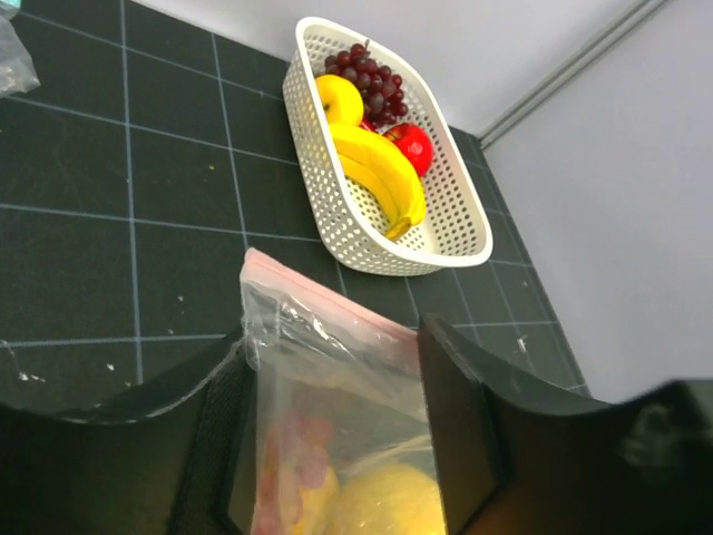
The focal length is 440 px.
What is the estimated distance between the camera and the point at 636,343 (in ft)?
2.298

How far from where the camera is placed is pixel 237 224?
44.0 centimetres

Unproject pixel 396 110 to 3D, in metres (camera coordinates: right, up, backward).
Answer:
(0.056, 0.232, -0.636)

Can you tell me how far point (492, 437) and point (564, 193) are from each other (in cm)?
83.8

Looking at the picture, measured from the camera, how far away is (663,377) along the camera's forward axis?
65.1cm

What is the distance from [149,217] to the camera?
38.5 centimetres

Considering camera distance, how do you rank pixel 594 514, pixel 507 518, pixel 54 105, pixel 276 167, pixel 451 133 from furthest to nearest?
1. pixel 451 133
2. pixel 276 167
3. pixel 54 105
4. pixel 507 518
5. pixel 594 514

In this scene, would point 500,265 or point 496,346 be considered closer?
point 496,346

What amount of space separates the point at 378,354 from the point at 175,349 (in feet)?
0.847

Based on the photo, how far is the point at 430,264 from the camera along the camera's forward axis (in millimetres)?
478

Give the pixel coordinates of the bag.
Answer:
(334, 429)

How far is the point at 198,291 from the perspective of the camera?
38.1 cm

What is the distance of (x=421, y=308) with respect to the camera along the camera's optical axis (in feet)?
1.797

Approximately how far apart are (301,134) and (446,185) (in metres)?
0.218

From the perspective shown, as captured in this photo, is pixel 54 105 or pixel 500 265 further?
pixel 500 265

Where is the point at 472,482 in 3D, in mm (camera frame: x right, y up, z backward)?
(23, -42, -86)

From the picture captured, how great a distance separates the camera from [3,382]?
273 millimetres

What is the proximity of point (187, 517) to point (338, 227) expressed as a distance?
1.292ft
